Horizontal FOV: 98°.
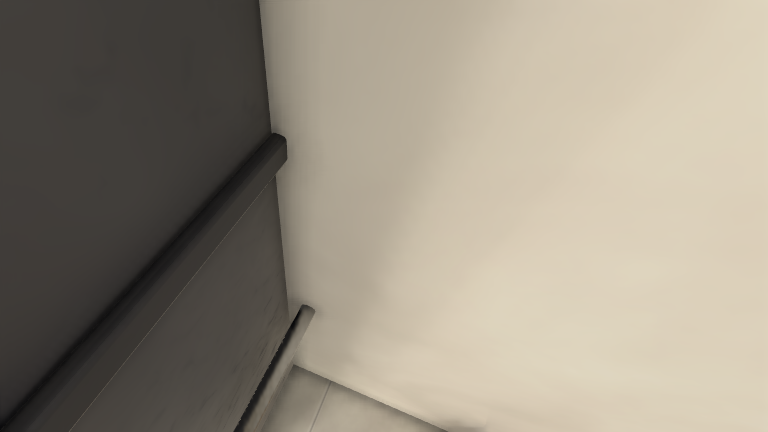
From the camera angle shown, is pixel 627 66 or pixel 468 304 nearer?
pixel 627 66

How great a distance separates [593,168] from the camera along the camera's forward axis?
0.705 ft

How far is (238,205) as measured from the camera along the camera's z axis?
0.830ft

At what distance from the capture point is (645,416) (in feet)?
1.502

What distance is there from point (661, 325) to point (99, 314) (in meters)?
0.427

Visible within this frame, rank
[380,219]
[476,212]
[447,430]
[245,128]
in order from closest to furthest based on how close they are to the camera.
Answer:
[245,128] < [476,212] < [380,219] < [447,430]

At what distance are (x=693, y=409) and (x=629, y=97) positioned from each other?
43.8cm

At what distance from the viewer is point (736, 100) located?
0.164m

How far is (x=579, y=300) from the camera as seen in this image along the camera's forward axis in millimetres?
319

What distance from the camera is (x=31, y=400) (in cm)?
15.7

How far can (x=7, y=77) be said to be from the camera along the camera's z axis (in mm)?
105

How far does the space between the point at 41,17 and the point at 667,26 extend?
24.3 cm

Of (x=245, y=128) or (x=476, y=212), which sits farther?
(x=476, y=212)

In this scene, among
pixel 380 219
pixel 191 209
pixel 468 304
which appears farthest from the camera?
pixel 468 304

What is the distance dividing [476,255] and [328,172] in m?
0.159

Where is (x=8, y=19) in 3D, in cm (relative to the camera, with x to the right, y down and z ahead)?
(-11.2, -5.9, 10.0)

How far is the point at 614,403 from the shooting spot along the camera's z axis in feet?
1.509

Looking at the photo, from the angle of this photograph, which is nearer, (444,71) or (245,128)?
(444,71)

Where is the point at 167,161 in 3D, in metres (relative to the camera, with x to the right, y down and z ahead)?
(-0.119, -0.030, 0.185)

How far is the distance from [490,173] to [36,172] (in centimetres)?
23.9

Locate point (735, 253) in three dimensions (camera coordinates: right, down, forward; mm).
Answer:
(236, 25, 226)

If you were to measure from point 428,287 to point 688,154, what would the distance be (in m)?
0.266

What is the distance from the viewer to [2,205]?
118 mm
